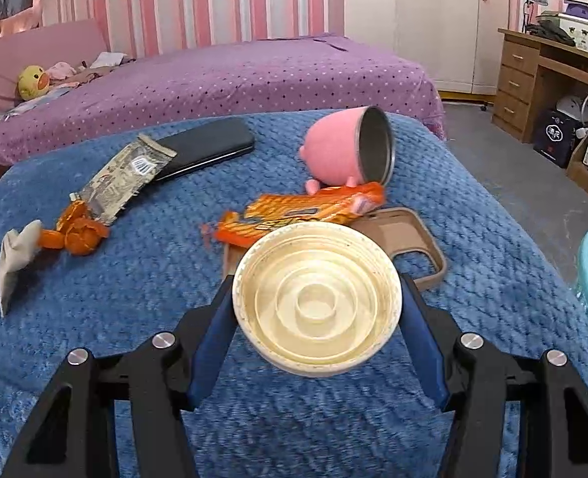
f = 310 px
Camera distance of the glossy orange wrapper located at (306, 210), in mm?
219 mm
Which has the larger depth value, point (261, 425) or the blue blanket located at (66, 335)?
the blue blanket located at (66, 335)
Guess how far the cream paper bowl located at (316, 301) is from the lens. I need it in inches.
4.1 in
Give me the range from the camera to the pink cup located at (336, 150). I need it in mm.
250 mm
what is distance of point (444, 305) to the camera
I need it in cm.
17.5 cm
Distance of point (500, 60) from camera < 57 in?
no
